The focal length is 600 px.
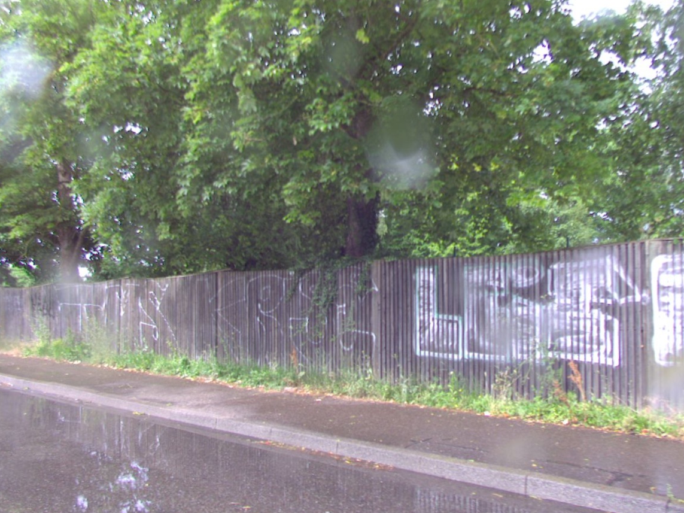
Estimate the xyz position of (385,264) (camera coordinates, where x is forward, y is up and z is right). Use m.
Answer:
(9.11, -0.13, 0.67)

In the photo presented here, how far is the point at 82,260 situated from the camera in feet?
65.6

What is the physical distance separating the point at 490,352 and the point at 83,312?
38.8 ft

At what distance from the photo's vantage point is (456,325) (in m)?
8.21

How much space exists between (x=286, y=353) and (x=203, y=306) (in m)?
2.65

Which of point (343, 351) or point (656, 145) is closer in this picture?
point (656, 145)

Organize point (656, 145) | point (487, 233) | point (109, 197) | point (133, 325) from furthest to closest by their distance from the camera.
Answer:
point (133, 325)
point (109, 197)
point (487, 233)
point (656, 145)

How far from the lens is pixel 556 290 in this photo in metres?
7.30

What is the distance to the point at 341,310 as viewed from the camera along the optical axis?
9.61 metres

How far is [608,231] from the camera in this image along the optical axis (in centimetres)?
698

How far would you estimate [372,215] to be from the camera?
11.1 m

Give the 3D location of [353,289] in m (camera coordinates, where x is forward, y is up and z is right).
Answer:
(9.49, -0.52, 0.20)

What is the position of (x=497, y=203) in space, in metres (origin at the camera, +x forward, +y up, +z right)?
(9.56, 0.81, 2.49)

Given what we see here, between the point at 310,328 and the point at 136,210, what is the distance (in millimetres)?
3718

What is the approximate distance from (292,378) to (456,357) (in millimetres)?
2693

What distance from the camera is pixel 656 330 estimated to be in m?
6.52

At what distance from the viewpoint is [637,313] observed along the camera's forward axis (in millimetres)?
6628

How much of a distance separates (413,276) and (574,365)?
8.55ft

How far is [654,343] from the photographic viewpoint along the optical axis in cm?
649

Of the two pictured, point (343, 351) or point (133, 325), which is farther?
point (133, 325)

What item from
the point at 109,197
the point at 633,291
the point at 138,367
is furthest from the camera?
the point at 138,367

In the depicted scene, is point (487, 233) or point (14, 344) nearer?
point (487, 233)

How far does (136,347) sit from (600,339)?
10.4 m
